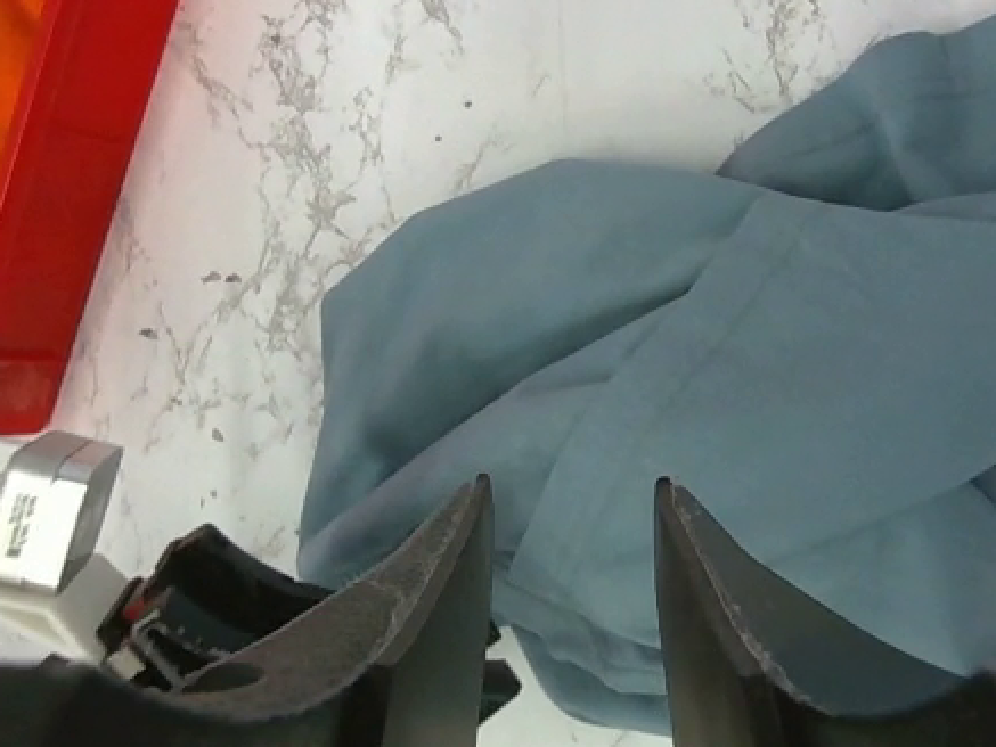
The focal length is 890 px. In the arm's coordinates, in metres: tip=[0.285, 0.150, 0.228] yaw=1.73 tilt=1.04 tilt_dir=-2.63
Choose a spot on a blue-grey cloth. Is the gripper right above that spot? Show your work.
Blue-grey cloth: at (974, 333)
Spot straight below the gripper: (807, 479)
Error right in the picture ≈ 0.048 m
Error up in the picture ≈ 0.043 m
Picture right, in the arm's axes = (cos(yaw), sin(yaw)) = (cos(1.73), sin(1.73)) = (-0.159, 0.987)
Picture up, in the arm's axes = (-sin(yaw), cos(yaw)) = (-0.987, -0.159)
Move = error right × picture right + error up × picture up = 0.048 × (-0.159, 0.987) + 0.043 × (-0.987, -0.159) = (-0.050, 0.041) m
New position = tip + move = (0.285, 0.150) + (-0.050, 0.041) = (0.235, 0.191) m
Length of the move = √((-0.050)² + 0.041²) = 0.065 m
Lined up (within 0.02 m)? 0.065 ≥ 0.02, so no
